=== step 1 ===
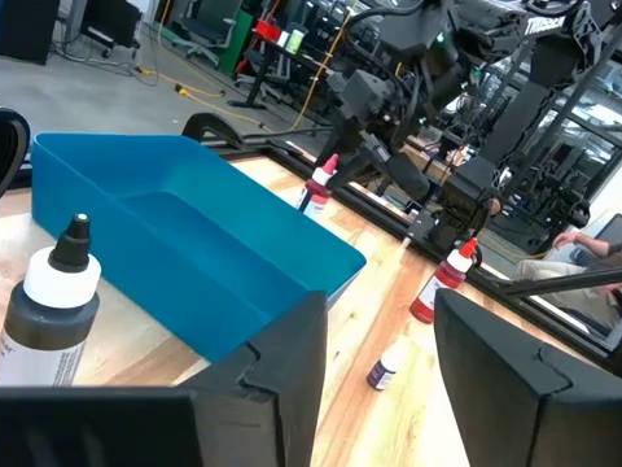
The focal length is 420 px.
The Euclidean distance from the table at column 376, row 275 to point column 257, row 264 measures 0.189 m.
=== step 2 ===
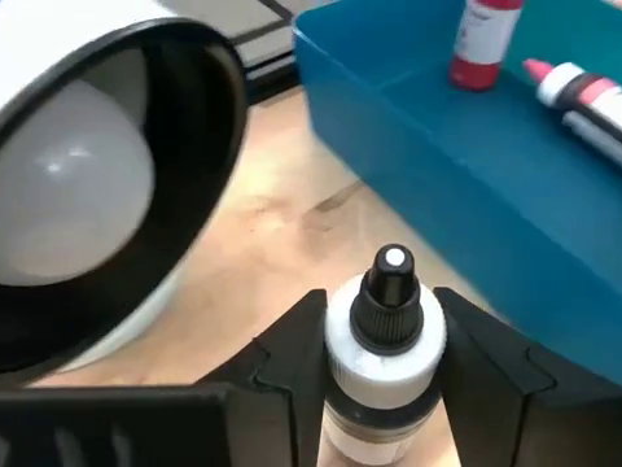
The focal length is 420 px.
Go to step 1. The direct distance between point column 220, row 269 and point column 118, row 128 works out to 2.625 m.
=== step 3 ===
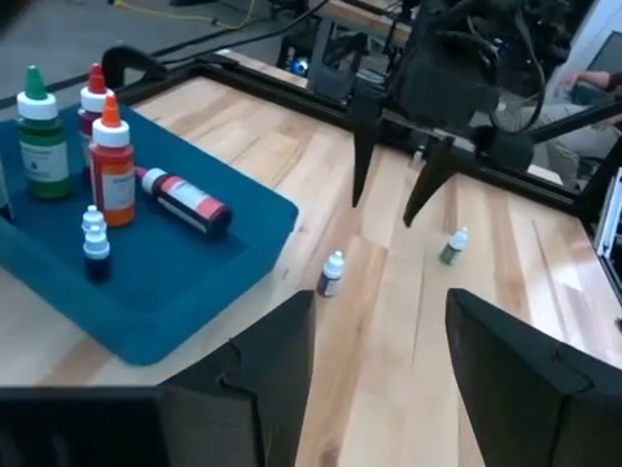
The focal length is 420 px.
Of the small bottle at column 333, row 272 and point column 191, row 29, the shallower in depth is the small bottle at column 333, row 272.
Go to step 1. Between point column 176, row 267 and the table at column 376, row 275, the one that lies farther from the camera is the table at column 376, row 275.
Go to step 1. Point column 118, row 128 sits 2.703 m from the camera.
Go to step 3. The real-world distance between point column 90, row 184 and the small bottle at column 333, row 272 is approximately 0.270 m.
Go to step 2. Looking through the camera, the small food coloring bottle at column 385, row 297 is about 0.076 m away.
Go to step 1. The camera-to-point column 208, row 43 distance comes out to 4.365 m.
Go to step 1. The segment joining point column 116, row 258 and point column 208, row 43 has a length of 4.574 m.
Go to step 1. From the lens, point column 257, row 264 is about 0.458 m away.
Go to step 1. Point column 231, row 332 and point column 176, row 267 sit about 0.058 m from each other.
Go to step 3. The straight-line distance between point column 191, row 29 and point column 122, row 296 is 3.913 m.
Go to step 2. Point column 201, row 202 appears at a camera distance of 0.163 m.
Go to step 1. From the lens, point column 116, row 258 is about 0.320 m away.
